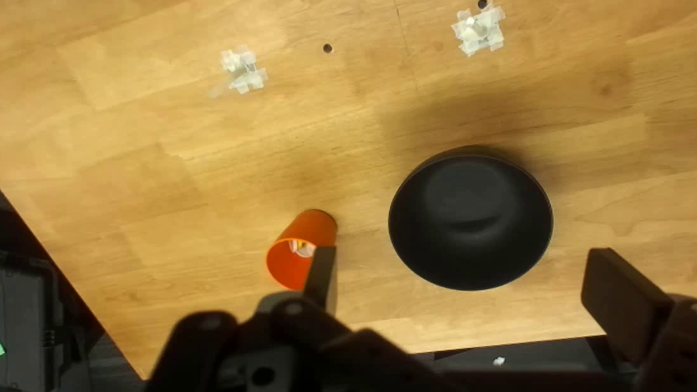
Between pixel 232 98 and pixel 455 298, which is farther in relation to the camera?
pixel 455 298

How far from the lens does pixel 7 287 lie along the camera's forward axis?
145.7 cm

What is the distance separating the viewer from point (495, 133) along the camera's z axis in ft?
1.631

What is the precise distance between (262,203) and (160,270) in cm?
21.6

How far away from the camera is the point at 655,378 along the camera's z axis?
3.17 inches

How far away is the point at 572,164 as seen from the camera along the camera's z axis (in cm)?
49.6

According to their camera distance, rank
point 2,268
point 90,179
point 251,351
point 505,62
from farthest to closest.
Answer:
point 2,268
point 90,179
point 505,62
point 251,351

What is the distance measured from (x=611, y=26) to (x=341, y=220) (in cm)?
35.6

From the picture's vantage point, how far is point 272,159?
1.862 ft

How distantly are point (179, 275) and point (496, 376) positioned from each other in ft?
2.182

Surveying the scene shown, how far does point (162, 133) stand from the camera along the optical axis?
0.580m

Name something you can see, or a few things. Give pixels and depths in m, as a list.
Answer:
- cup (310,229): 0.539 m
- bowl (471,225): 0.551 m

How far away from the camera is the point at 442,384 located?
0.264ft

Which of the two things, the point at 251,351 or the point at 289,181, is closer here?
the point at 251,351

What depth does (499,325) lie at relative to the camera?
2.040 ft

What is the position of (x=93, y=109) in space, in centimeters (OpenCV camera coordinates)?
(-30.9, -10.5, 58.4)

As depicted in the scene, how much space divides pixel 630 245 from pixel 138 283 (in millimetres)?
679

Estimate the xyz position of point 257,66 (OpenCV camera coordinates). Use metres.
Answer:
(-0.098, -0.141, 0.516)
